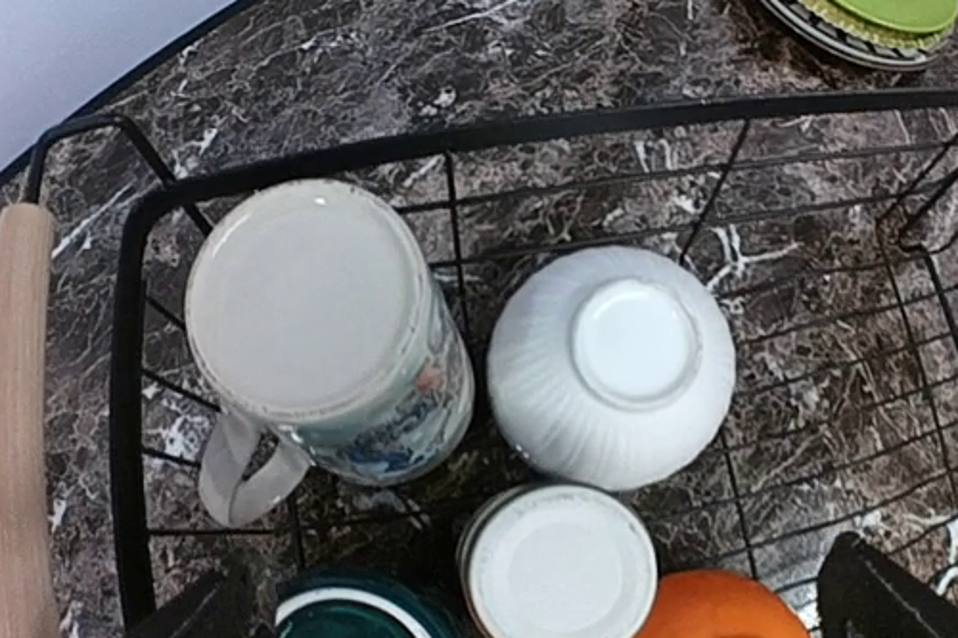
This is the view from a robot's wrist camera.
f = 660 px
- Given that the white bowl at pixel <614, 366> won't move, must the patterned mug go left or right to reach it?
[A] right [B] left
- A
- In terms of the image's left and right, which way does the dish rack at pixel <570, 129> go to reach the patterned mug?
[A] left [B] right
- A
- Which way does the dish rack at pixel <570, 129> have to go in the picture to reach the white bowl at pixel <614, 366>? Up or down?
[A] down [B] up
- A
